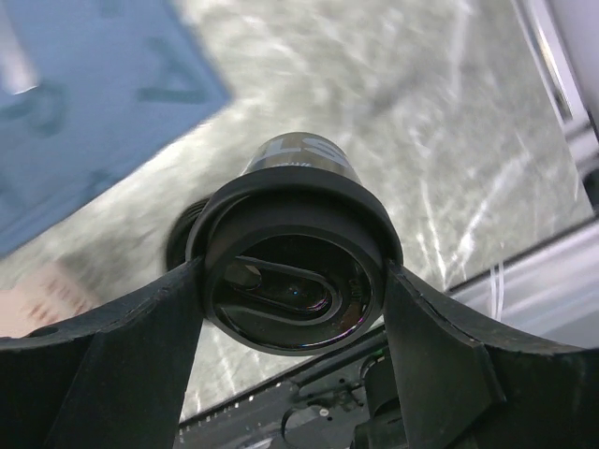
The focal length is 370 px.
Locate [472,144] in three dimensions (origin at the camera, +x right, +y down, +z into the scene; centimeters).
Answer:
(14.0, -6.6, 31.0)

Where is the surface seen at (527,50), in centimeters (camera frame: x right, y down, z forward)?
(17.3, -13.4, 28.5)

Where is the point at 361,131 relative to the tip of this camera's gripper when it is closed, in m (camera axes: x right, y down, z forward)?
(0.051, -0.095, 0.159)

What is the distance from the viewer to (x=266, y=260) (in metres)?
0.13

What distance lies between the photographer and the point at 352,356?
38.9cm

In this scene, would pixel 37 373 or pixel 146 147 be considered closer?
pixel 37 373

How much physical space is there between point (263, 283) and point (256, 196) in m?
0.04

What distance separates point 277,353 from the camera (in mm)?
158

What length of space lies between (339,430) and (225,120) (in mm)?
363

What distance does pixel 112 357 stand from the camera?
7.7 centimetres

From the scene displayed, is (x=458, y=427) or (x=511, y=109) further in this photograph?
(x=511, y=109)

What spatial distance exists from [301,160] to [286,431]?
0.39m

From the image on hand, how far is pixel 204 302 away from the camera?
13.9 centimetres

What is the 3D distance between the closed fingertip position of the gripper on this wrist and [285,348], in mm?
36

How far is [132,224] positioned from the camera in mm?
341

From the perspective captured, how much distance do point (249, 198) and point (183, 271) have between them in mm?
34

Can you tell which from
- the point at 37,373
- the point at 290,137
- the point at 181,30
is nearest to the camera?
the point at 37,373

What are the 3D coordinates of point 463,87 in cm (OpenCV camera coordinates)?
(12.7, -10.9, 29.5)

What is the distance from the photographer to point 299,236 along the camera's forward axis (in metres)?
0.13

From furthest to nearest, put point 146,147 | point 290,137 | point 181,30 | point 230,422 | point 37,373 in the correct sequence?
point 230,422
point 146,147
point 181,30
point 290,137
point 37,373

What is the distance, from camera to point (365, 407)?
1.331 ft

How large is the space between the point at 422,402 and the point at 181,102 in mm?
283

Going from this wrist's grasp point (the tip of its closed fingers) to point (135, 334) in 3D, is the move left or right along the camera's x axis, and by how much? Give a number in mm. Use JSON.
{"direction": "left", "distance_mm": 35}

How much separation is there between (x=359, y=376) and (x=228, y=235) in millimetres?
319

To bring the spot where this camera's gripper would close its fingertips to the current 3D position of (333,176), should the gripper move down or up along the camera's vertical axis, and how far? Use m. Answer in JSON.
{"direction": "up", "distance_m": 0.035}

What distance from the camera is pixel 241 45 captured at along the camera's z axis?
286mm
